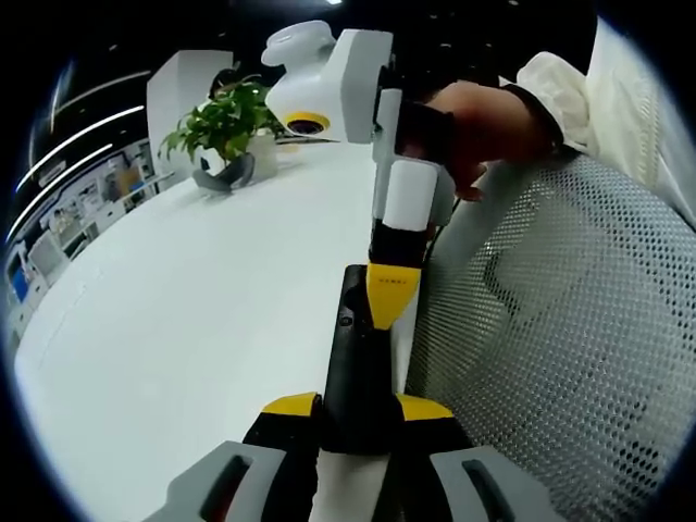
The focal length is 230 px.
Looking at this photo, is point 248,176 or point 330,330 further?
point 248,176

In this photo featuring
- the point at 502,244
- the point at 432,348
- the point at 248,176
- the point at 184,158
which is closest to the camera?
the point at 502,244

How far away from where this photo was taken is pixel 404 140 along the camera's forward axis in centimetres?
8.3

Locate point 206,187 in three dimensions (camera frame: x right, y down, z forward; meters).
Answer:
(-0.356, -0.213, 0.415)

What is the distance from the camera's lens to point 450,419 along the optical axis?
76mm

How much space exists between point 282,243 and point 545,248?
265 mm

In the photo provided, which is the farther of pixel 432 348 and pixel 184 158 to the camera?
pixel 184 158

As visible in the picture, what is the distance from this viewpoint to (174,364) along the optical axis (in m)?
0.13

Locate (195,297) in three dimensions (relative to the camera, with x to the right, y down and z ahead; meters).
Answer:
(-0.169, 0.019, 0.193)

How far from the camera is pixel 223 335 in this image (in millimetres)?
159

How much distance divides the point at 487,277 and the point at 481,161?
0.08 meters

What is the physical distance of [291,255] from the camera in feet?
0.81

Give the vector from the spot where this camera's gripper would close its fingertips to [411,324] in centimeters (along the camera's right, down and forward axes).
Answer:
(4.2, -1.6, 4.6)

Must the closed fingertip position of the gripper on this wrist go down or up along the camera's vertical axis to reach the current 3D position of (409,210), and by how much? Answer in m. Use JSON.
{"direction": "up", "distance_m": 0.079}

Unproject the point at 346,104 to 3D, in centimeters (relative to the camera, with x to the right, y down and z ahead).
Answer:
(-0.7, -9.2, 9.6)

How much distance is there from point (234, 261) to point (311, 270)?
101 mm

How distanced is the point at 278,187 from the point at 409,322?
439 mm

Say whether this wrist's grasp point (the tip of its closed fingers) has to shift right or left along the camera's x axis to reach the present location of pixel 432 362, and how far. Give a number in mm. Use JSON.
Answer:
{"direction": "right", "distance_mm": 59}

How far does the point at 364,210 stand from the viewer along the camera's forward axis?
34.2cm

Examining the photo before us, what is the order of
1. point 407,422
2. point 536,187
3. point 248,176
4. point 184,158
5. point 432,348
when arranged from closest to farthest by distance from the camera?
point 407,422 < point 536,187 < point 432,348 < point 248,176 < point 184,158

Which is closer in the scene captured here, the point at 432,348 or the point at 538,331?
the point at 538,331

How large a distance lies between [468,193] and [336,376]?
0.467 feet

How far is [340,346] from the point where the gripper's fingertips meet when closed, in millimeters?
15

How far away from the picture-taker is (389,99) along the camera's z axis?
0.250 feet

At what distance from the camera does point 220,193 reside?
442 mm

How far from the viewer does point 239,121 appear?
1.390 ft

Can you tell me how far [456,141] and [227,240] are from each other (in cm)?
29.8
